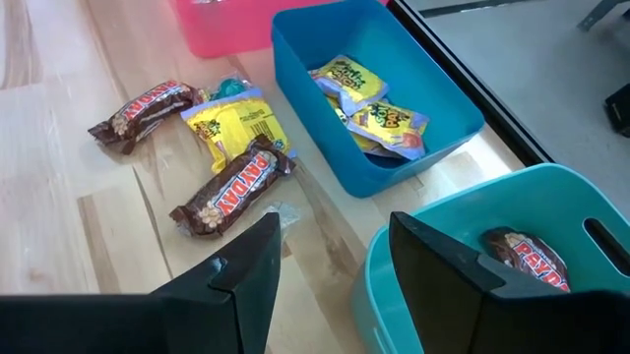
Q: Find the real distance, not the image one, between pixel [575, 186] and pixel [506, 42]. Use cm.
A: 213.7
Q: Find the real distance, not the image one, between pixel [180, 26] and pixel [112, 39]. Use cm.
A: 7.0
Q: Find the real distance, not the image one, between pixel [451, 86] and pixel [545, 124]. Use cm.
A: 174.3
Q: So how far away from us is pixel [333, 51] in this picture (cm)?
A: 36.2
